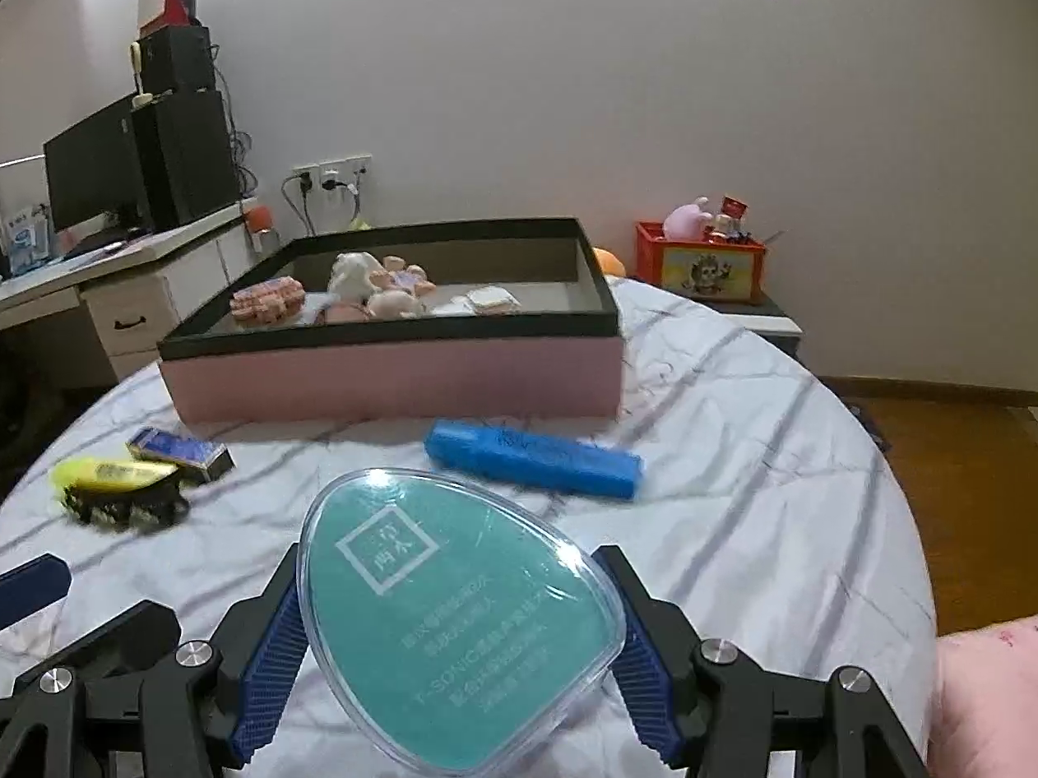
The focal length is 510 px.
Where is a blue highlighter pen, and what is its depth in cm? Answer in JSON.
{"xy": [546, 461], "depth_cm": 21.8}
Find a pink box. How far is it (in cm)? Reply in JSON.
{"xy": [551, 358], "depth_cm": 25.1}
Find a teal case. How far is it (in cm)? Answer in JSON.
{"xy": [460, 625], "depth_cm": 8.6}
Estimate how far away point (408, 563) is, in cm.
9.6
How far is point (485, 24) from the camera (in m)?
1.02
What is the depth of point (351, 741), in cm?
13.2
